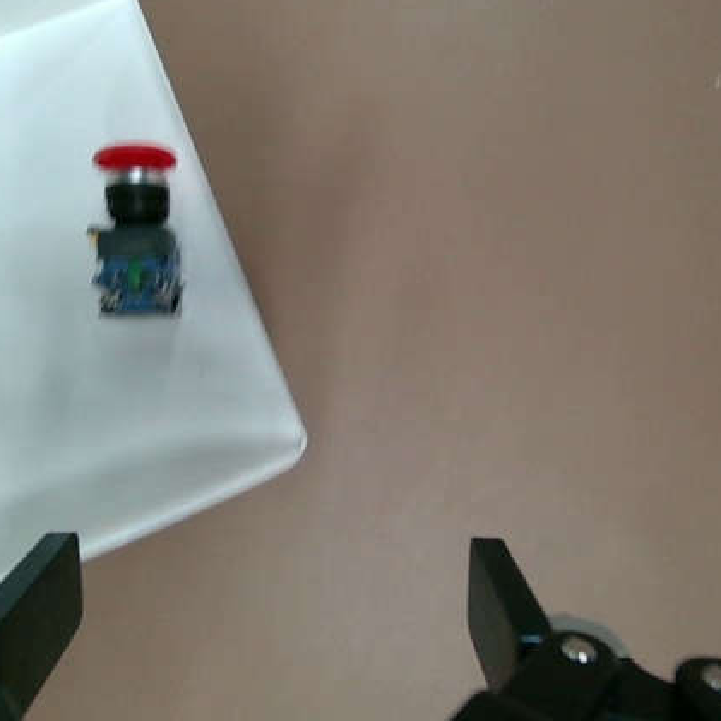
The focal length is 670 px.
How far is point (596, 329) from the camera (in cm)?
46.5
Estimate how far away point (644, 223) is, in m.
0.475
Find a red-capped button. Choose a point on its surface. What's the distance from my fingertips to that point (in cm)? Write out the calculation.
Where the fingertips would meet: at (280, 553), depth ≈ 16.4 cm
Red-capped button: at (117, 156), depth ≈ 30.3 cm
Forward = object depth - fingertip depth = 30.3 - 16.4 = 13.9 cm
Right of the fingertips ≈ -8.4 cm
Down from the fingertips ≈ -13.1 cm
Straight-line distance = √(forward² + right² + down²) = √(13.9² + (-8.4)² + (-13.1)²) = 20.9 cm
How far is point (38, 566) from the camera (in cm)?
13.2
